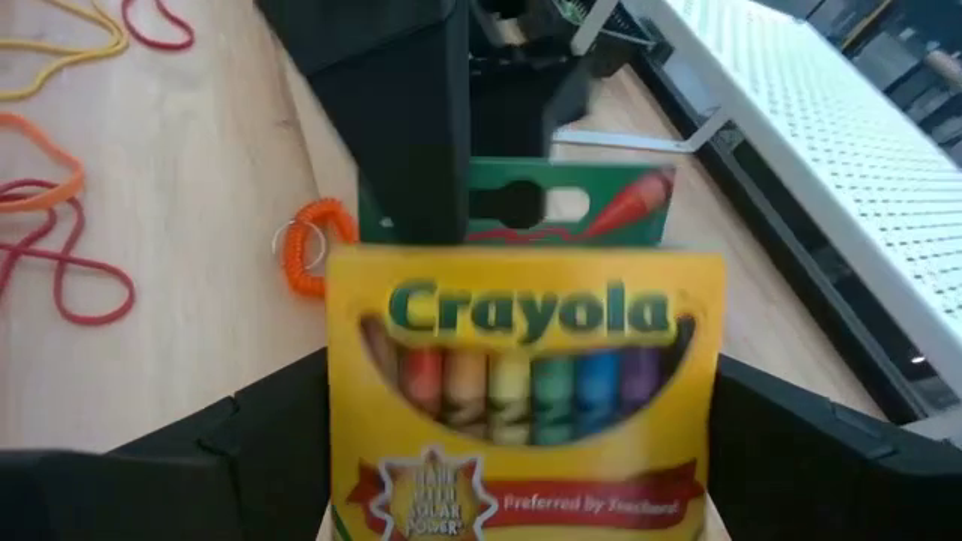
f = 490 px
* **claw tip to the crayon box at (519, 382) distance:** 1.1 inches.
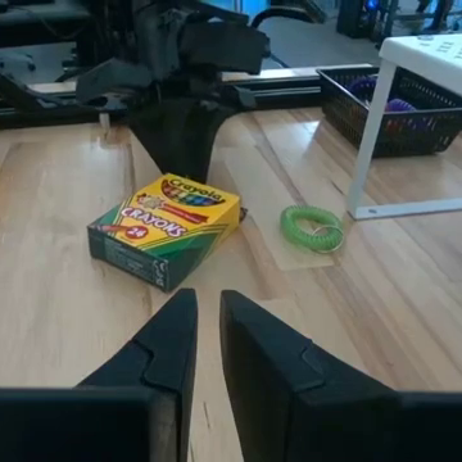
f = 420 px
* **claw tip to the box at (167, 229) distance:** 7.2 inches.
